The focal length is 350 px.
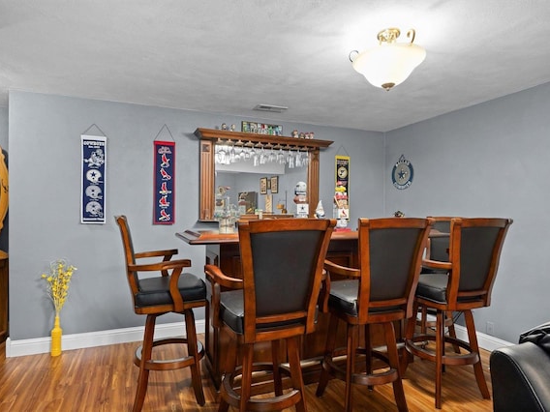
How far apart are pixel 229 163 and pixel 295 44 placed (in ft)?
6.13

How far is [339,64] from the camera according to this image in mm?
2624

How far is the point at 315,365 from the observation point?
2.61m

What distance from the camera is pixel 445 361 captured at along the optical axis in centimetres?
238

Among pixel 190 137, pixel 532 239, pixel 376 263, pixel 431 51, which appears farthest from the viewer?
pixel 190 137

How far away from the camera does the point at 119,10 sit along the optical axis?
1.93m

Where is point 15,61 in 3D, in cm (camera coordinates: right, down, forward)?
(-192, -108, 263)

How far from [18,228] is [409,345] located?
3.48 m

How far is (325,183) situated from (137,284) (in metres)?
2.88

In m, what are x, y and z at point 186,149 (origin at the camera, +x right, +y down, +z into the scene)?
(-0.96, -0.61, 3.84)

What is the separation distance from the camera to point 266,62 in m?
2.61

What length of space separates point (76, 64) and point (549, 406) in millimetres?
3220

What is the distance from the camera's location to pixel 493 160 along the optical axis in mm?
3453

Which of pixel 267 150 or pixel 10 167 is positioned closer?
pixel 10 167

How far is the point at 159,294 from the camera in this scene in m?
2.16

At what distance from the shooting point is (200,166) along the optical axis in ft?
12.7

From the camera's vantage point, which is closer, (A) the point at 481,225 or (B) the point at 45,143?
(A) the point at 481,225

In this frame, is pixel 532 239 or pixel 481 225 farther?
pixel 532 239

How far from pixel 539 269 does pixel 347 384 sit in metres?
2.16

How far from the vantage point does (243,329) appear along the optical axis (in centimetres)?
169

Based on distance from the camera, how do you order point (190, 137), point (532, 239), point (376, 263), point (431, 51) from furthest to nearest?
1. point (190, 137)
2. point (532, 239)
3. point (431, 51)
4. point (376, 263)

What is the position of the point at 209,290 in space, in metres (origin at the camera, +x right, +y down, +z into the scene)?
(-0.48, 0.62, 2.59)

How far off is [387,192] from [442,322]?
266cm
